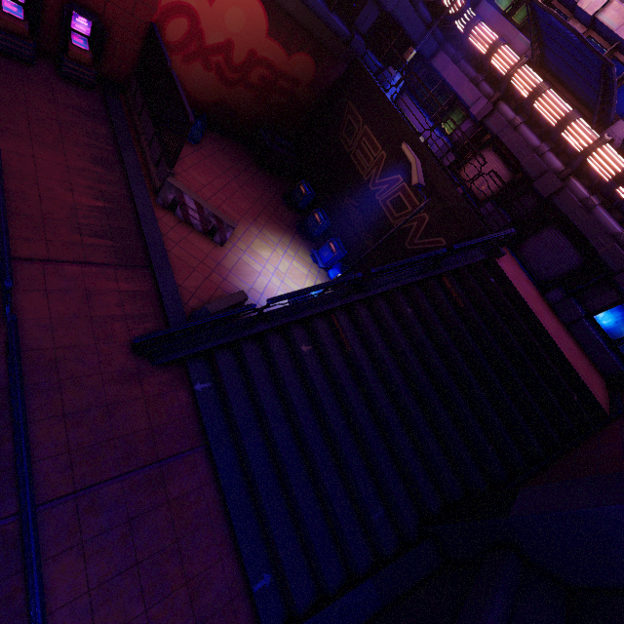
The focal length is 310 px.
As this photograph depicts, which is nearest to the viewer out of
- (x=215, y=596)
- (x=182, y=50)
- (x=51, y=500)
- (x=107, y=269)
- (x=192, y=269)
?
(x=51, y=500)

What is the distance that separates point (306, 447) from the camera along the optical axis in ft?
24.8

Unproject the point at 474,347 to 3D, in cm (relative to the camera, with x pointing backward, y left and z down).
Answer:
(-940, -489, 107)

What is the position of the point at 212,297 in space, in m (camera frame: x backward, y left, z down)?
(-9.51, 3.05, -0.43)

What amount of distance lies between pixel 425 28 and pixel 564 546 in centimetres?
2031

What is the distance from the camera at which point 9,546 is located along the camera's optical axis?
15.4 ft

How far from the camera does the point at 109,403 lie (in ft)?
21.2

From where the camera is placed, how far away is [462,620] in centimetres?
471

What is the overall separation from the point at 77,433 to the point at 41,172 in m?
6.92

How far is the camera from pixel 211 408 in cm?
759

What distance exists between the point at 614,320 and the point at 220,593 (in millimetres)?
16423

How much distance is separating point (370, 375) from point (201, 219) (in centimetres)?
740

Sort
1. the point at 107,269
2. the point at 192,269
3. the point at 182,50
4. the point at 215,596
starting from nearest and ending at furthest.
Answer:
the point at 215,596 → the point at 107,269 → the point at 192,269 → the point at 182,50

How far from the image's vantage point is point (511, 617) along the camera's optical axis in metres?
4.77

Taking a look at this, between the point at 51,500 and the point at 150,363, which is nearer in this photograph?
the point at 51,500

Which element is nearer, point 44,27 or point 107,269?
point 107,269

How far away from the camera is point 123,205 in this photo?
927cm

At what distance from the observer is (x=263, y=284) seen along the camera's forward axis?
11.3 meters

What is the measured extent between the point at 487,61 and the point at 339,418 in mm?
17559

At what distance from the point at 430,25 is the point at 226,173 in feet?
41.2

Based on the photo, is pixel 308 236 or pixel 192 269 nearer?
pixel 192 269

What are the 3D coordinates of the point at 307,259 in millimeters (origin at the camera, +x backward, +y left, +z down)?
(-14008, 197, -2342)

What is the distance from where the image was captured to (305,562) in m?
6.74
